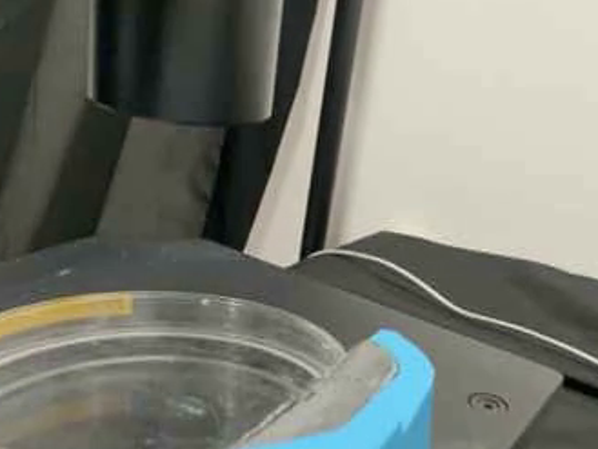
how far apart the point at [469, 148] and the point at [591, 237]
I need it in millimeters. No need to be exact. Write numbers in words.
One hundred eighty-seven millimetres
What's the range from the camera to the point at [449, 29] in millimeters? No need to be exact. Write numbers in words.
One thousand fourteen millimetres
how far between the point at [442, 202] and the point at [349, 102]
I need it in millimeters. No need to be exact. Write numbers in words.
One hundred eighty-nine millimetres
